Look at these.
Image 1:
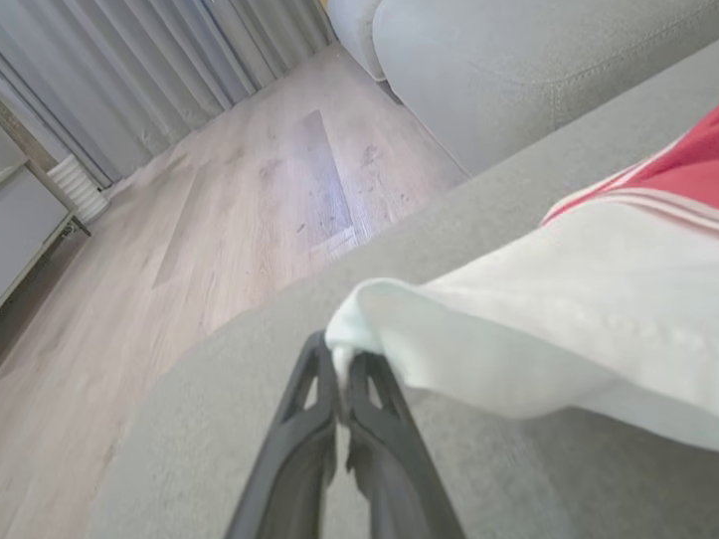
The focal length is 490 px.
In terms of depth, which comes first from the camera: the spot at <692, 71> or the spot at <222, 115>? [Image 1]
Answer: spot at <692, 71>
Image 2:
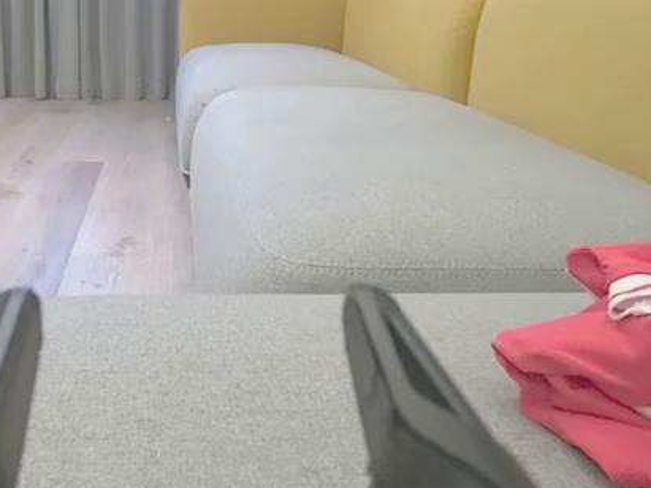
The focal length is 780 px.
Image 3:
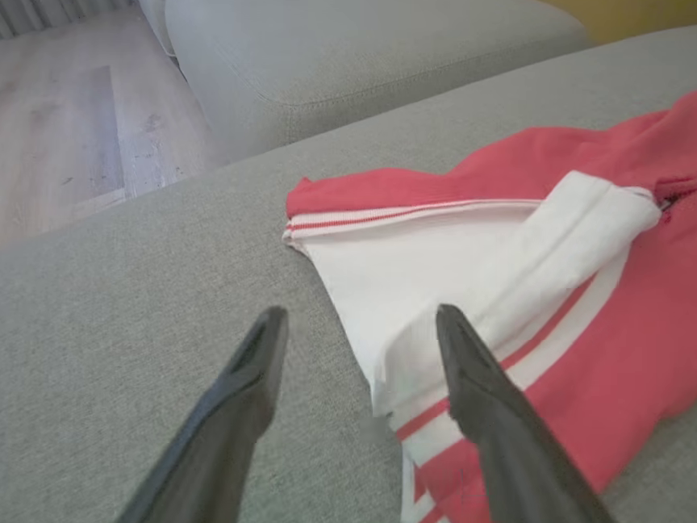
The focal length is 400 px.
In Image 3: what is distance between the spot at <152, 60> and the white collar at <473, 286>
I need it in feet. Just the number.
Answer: 6.8
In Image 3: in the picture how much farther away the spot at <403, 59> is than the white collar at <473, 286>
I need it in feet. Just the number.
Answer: 1.2
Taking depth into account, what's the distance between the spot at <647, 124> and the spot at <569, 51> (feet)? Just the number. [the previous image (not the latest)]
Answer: 0.9
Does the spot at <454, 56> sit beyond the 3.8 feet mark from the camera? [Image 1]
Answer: nope
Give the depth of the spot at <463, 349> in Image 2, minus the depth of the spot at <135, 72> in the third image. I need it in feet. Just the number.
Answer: -4.1
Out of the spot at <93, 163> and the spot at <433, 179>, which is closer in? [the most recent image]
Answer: spot at <433, 179>
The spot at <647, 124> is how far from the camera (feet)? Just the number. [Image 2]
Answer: 3.7
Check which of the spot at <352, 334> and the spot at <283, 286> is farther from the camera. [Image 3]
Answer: spot at <283, 286>
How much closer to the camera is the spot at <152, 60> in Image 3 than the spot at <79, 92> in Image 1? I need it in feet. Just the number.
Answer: 4.7
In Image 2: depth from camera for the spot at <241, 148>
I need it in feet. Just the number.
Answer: 3.6
